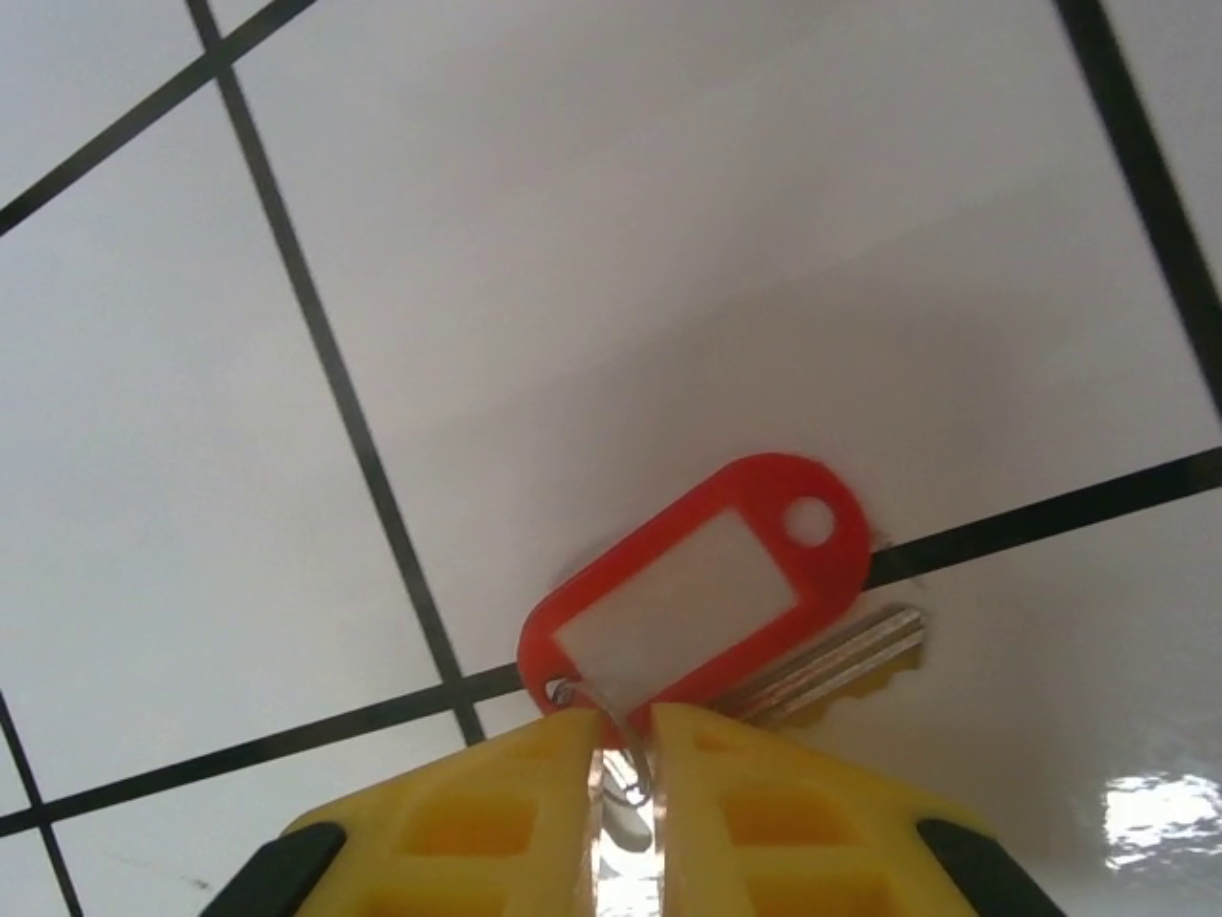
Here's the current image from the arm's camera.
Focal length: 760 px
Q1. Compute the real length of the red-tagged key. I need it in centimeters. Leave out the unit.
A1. 5.0

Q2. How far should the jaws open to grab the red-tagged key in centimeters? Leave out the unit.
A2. 2.3

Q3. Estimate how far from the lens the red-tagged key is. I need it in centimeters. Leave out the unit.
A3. 9.3

